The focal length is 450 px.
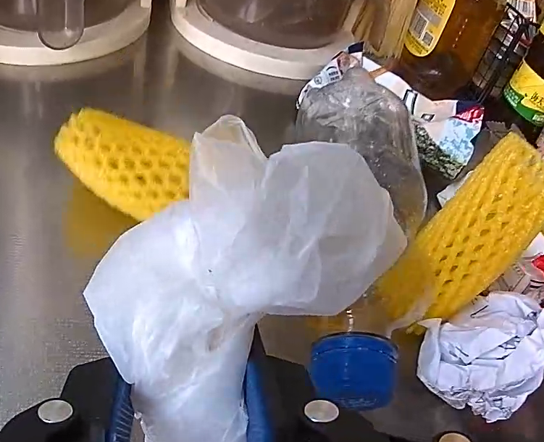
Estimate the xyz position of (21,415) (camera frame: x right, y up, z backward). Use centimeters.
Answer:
(-4.4, -3.6, -6.6)

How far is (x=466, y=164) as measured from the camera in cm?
23.2

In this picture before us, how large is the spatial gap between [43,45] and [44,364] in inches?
7.92

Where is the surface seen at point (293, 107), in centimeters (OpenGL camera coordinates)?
(1.6, 7.4, -28.6)

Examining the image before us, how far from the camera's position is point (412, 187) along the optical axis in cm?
18.2

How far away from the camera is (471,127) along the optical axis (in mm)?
233

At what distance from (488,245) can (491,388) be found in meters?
0.058

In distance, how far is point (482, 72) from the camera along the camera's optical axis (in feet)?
1.208

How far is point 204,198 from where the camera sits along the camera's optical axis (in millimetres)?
94

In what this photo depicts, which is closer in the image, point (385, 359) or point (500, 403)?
point (385, 359)

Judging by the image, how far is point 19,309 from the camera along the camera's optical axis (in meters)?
0.151

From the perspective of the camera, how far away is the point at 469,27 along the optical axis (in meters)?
0.321

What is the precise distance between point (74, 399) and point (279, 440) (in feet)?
0.135

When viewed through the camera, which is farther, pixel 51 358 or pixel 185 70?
pixel 185 70

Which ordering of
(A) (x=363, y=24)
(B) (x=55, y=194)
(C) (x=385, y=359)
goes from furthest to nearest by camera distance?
(A) (x=363, y=24), (B) (x=55, y=194), (C) (x=385, y=359)

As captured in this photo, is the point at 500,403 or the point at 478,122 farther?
the point at 478,122

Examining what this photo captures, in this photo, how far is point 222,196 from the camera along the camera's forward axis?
0.303 ft

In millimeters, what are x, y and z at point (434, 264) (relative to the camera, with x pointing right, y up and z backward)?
(66, -17, -171)

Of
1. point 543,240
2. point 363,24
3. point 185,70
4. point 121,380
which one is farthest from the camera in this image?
point 363,24

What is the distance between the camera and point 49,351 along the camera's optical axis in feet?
0.478

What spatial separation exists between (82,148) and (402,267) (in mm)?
138

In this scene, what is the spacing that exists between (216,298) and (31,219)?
0.129 meters

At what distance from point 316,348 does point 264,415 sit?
0.221 feet
